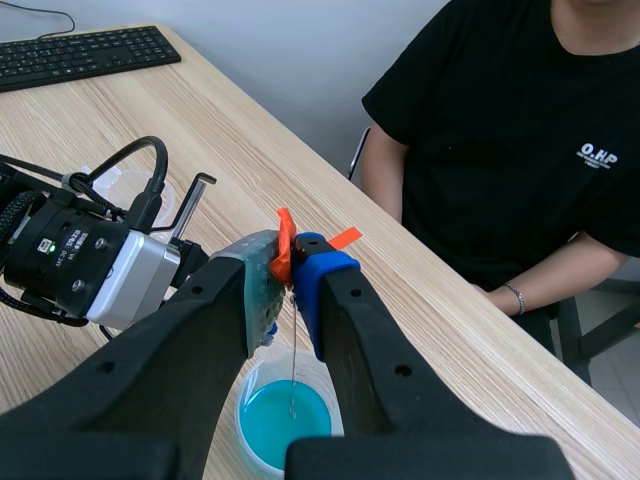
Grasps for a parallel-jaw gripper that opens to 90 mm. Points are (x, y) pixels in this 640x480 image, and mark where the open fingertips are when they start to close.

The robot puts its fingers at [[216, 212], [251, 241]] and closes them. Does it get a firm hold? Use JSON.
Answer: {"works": false, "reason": "finger_hits_object"}

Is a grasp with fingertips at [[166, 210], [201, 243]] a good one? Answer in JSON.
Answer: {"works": true}

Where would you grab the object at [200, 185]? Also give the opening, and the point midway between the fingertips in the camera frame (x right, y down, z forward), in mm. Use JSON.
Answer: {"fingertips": [[178, 203], [214, 230]], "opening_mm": 34, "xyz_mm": [-89, -15, 267]}

